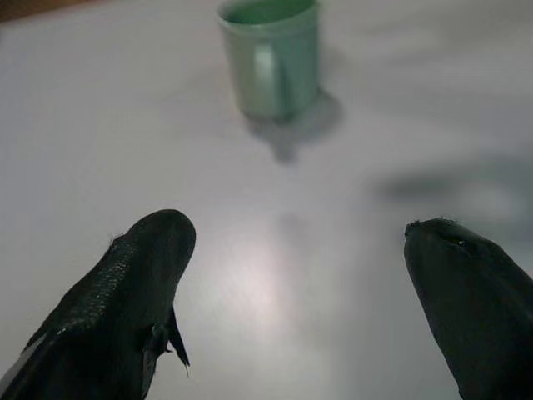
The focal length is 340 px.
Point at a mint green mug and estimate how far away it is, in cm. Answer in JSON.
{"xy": [271, 35], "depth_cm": 23.9}
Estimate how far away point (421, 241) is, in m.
0.092
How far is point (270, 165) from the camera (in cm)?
25.9
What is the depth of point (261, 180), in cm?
25.2
